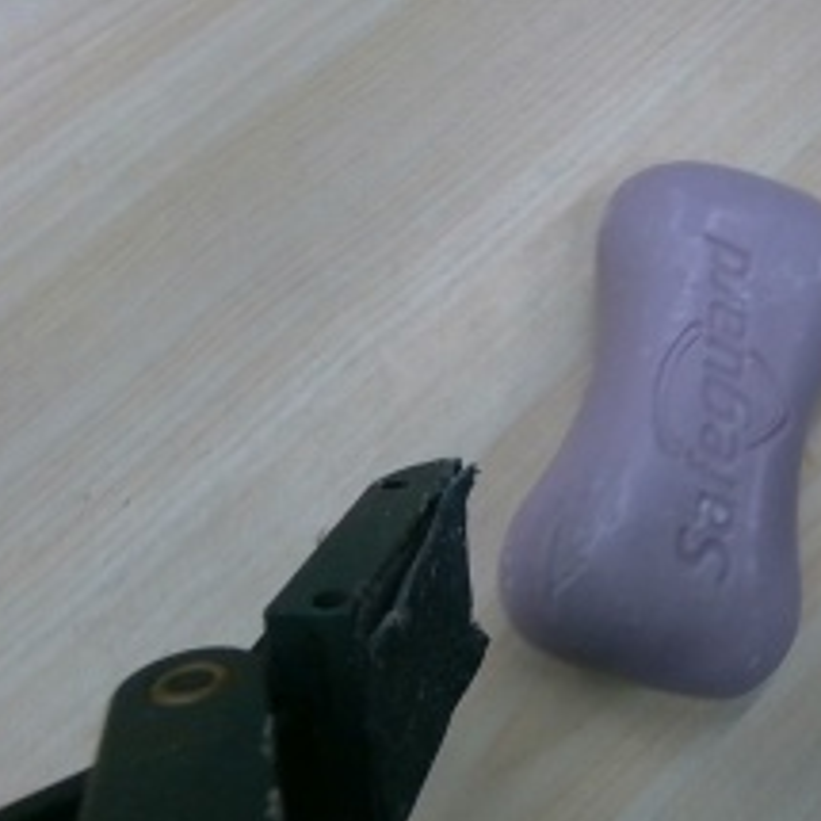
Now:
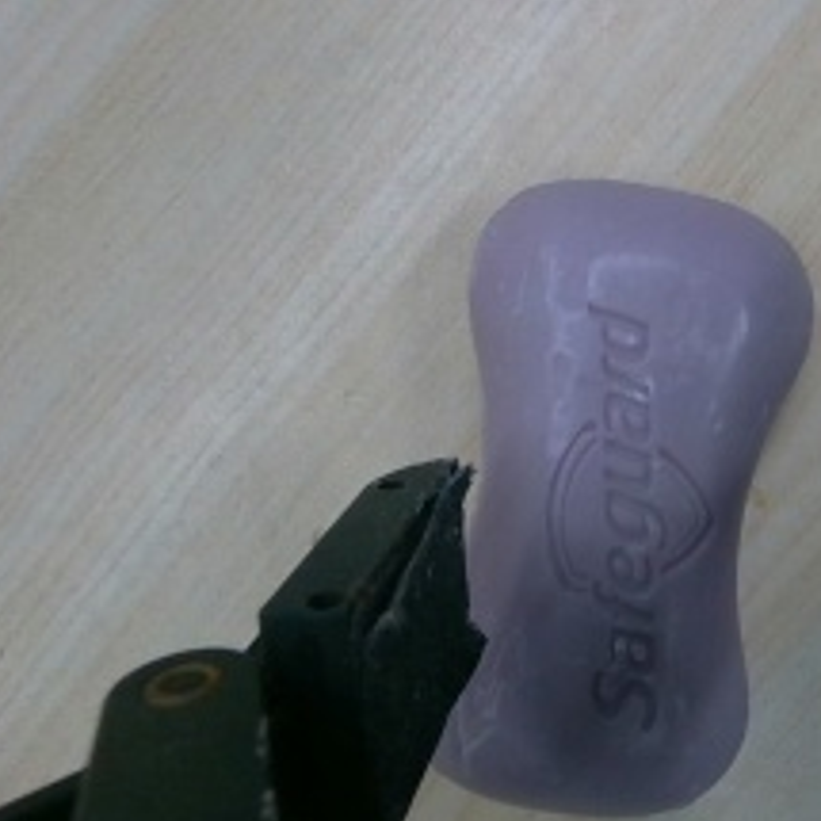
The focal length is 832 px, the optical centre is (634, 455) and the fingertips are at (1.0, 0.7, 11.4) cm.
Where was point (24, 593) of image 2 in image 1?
[163, 450]
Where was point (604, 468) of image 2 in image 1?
[705, 358]
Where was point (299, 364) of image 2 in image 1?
[437, 294]
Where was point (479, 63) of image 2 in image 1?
[615, 92]
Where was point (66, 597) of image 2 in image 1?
[199, 459]
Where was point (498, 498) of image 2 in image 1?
[611, 380]
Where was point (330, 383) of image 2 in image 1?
[459, 313]
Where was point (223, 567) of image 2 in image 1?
[339, 453]
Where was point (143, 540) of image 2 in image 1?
[275, 420]
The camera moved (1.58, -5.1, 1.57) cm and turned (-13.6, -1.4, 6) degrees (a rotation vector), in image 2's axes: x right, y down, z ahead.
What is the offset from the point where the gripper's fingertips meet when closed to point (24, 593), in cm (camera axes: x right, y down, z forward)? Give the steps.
In image 1: (163, 450)
Lens distortion: small
With the camera's turn undone = (163, 450) rotated by (13.6, 1.4, -6) degrees = (171, 300)
Shift in y = 300 - 593 = -293 px
Pixels from centre = 300 - 455 = -155 px
Depth = (focal length * move down - pixels from centre * move ahead) / shift = (832 * (-5.1) - (-155) * 1.57) / (-293) = (-4243.2 - (-243.35)) / (-293) = -3999.85 / (-293) = 13.7 cm
Right of the camera ~ -10.2 cm
Down from the camera ~ 2.3 cm
Offset = (right, down, depth) - fingertips = (-10.2, 2.3, 13.7) - (1.0, 0.7, 11.4) = (-11.2, 1.6, 2.3) cm
Would the fingertips close on that exact spot? no
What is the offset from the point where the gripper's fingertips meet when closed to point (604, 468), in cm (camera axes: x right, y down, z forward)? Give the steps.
In image 1: (705, 358)
Lens distortion: small
With the camera's turn undone = (705, 358) rotated by (13.6, 1.4, -6) degrees = (708, 139)
Shift in y = 139 - 468 = -329 px
Pixels from centre = 139 - 455 = -316 px
Depth = (focal length * move down - pixels from centre * move ahead) / shift = (832 * (-5.1) - (-316) * 1.57) / (-329) = (-4243.2 - (-496.12)) / (-329) = -3747.08 / (-329) = 11.4 cm
Right of the camera = (x - centre x) * depth / focal length = (604 - 634) * 11.4 / 832 = -0.4 cm
Down from the camera = (y - centre y) * depth / focal length = (468 - 455) * 11.4 / 832 = 0.2 cm
Offset = (right, down, depth) - fingertips = (-0.4, 0.2, 11.4) - (1.0, 0.7, 11.4) = (-1.4, -0.5, 0.0) cm
Would the fingertips close on that exact spot? yes
